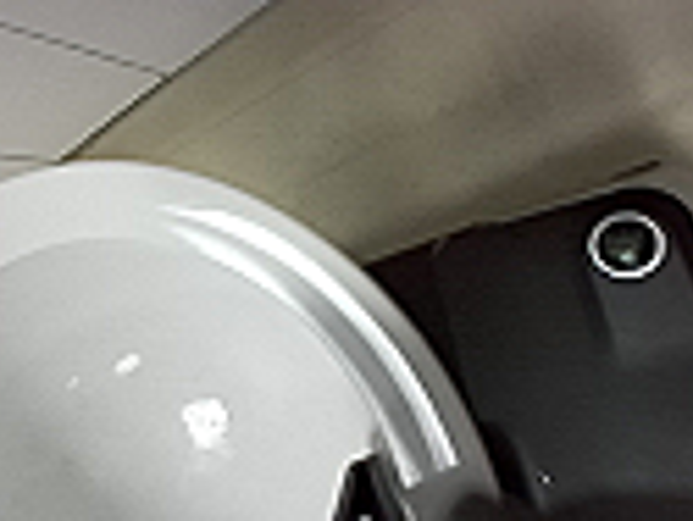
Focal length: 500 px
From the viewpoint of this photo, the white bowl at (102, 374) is 188 mm away.
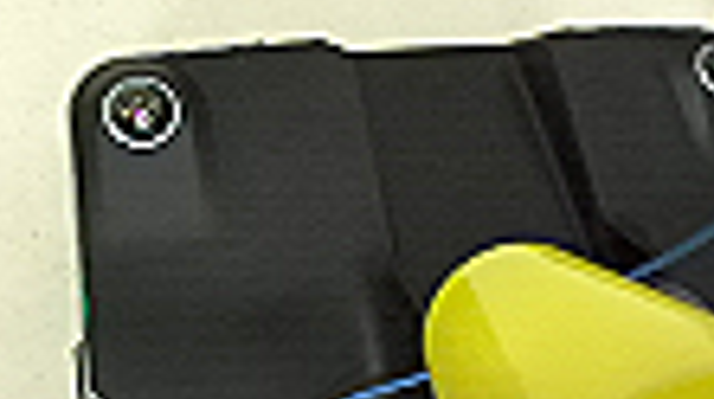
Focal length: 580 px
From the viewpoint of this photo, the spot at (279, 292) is 416 mm away.
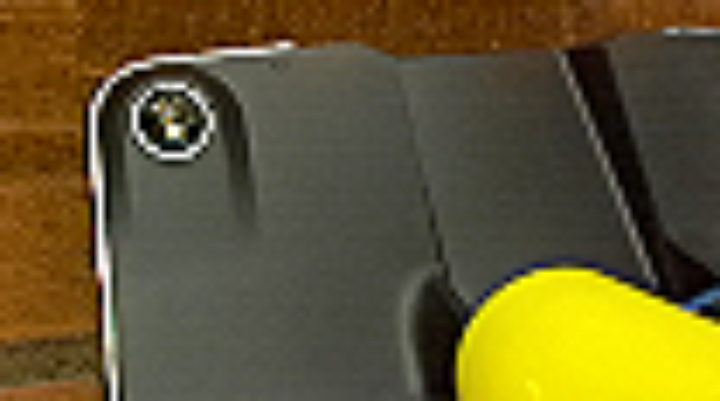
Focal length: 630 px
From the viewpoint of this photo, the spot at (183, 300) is 409 mm away.
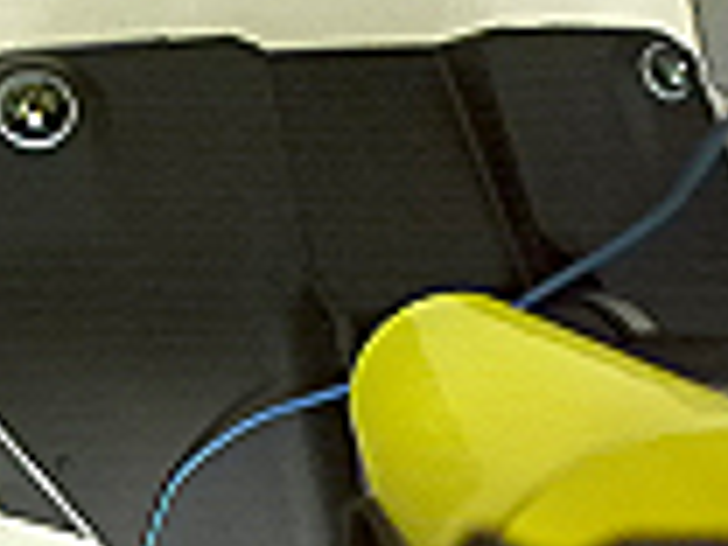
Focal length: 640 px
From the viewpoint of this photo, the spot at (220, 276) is 417 mm away.
